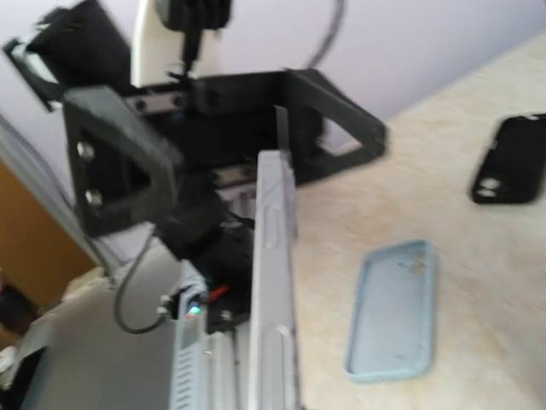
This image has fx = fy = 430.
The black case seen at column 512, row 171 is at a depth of 42.7 centimeters.
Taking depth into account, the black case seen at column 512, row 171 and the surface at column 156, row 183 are 41.4 centimeters apart.
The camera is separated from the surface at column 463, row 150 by 51.0 centimeters.
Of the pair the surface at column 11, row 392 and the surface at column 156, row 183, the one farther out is the surface at column 11, row 392.
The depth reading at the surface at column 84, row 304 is 75.4 centimeters.
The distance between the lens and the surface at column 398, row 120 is 65.9 centimeters.
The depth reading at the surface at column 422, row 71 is 68.9 centimeters.
